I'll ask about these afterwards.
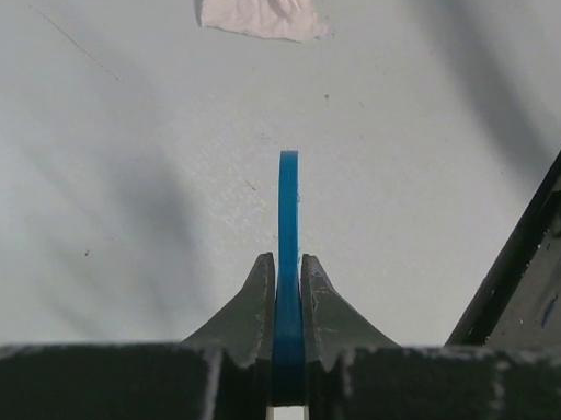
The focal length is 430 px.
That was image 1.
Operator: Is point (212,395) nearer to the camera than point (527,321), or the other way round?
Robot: Point (212,395)
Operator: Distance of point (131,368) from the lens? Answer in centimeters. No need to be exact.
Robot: Approx. 3 cm
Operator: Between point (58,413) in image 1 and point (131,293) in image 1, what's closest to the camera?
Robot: Point (58,413) in image 1
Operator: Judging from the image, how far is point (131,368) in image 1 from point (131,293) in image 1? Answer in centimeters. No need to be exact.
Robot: Approx. 26 cm
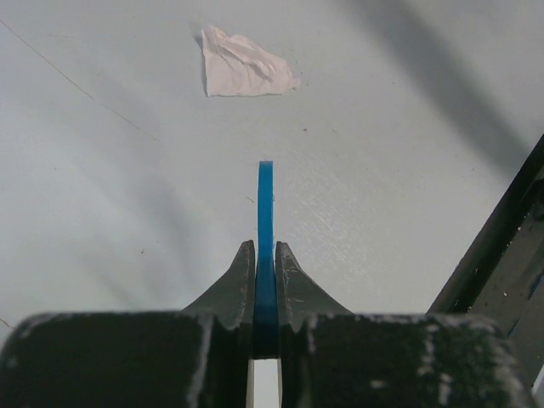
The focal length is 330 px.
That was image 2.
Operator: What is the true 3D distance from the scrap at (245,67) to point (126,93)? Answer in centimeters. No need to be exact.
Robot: Approx. 13 cm
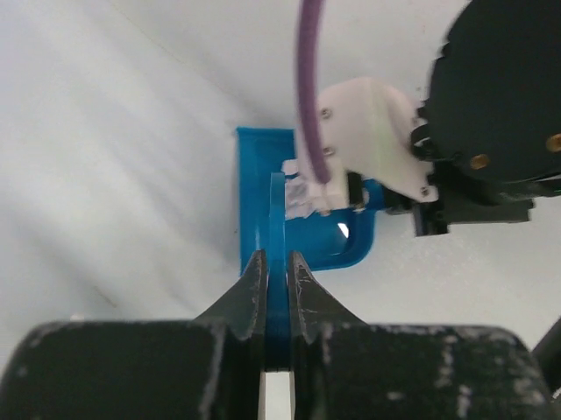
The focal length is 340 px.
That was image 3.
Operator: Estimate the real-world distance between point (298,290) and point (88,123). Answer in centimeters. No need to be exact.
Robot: Approx. 28 cm
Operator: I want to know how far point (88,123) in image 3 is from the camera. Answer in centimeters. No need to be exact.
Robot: Approx. 29 cm
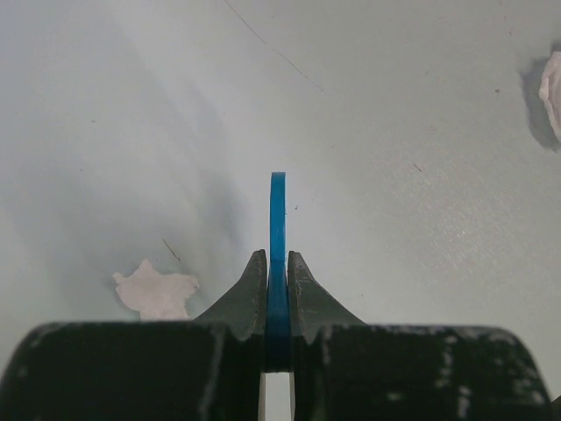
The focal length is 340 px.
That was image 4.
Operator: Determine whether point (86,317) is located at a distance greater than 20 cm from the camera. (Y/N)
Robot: Y
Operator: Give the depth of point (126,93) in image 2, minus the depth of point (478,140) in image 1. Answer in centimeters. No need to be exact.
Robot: -11 cm
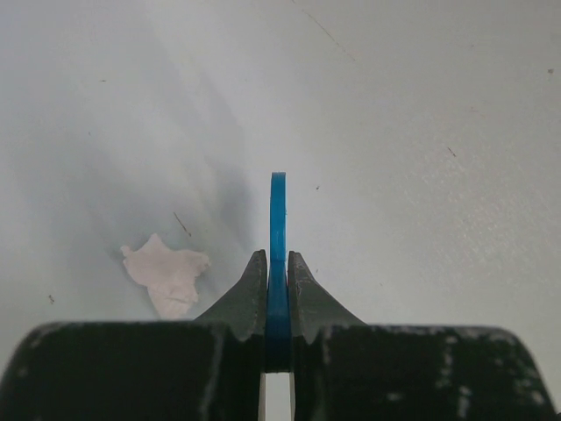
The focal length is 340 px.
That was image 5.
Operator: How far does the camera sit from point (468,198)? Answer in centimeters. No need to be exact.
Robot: Approx. 29 cm
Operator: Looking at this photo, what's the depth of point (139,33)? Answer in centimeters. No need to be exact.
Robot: Approx. 29 cm
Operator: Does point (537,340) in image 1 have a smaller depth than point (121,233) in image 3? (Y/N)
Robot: N
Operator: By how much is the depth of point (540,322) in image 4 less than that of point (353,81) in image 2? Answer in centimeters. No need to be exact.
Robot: 10 cm
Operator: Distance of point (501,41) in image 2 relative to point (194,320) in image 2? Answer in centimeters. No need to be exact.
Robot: Approx. 63 cm
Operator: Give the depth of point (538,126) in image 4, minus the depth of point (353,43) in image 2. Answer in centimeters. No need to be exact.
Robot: -10 cm
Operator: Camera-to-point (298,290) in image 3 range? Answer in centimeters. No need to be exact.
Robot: Approx. 10 cm
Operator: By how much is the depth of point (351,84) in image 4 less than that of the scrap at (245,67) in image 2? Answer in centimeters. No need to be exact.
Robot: 5 cm
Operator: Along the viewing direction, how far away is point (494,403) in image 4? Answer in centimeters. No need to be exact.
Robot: Approx. 3 cm
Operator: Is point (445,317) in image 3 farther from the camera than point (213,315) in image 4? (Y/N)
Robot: Y
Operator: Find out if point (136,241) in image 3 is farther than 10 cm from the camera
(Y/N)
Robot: Y
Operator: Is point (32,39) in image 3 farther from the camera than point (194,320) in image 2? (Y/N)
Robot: Y
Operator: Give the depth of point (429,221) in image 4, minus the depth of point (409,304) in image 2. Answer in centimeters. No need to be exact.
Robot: -7 cm
